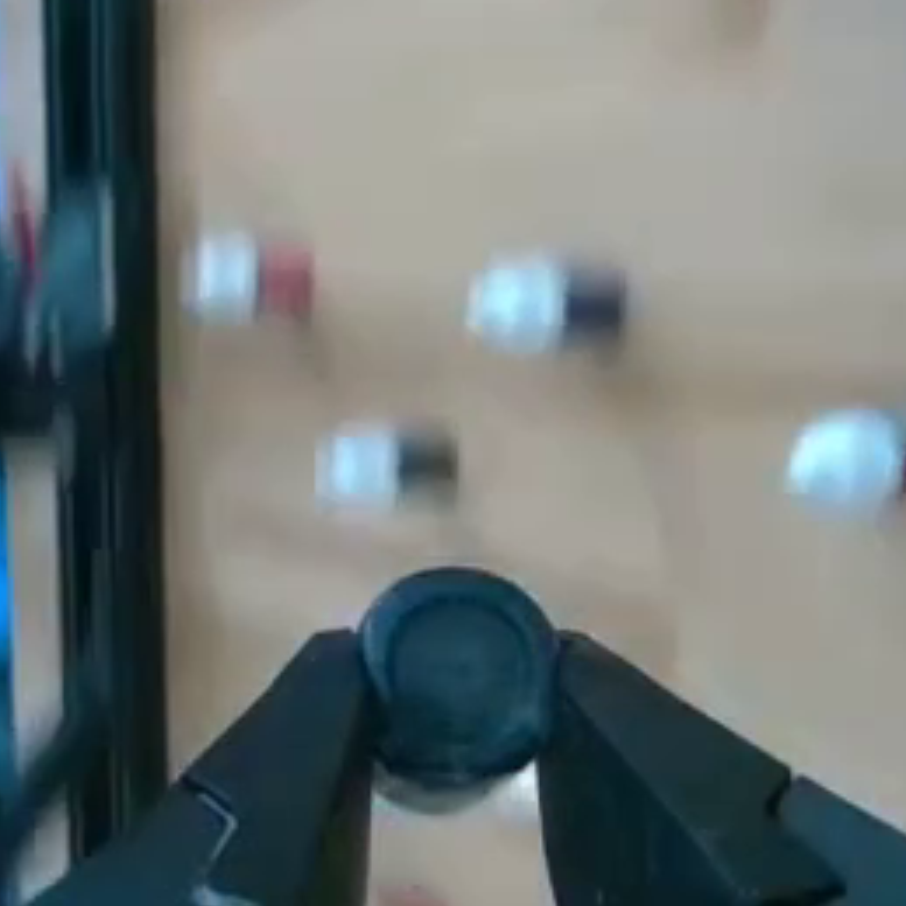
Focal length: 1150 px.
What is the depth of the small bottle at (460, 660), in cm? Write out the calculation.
Actual size ≈ 2.1 cm
Edge pixels: (450, 567), (476, 800)
Apparent size = √((476 − 450)² + (800 − 567)²) = 234 px
Depth = focal length × actual size ÷ apparent size = 1150 × 2.1 ÷ 234 = 10.3 cm
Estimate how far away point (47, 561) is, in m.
0.575
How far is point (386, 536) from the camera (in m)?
0.396
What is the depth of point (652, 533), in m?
0.308
